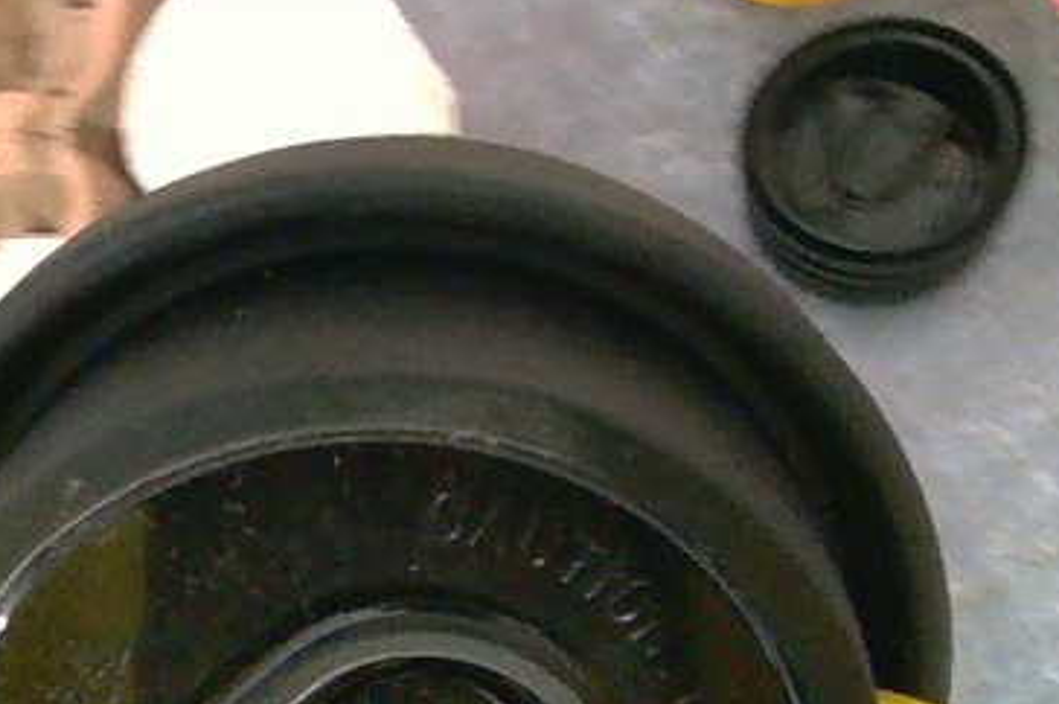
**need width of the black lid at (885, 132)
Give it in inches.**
3.3 inches

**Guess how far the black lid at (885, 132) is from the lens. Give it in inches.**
15.1 inches

